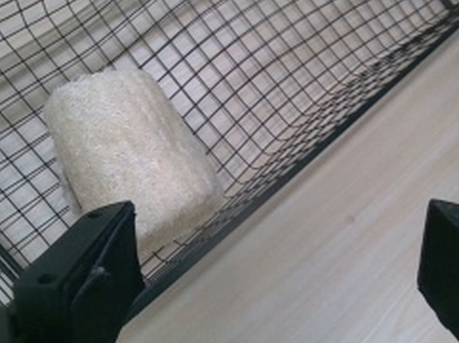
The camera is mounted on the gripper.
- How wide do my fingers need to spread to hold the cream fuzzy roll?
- about 0.059m
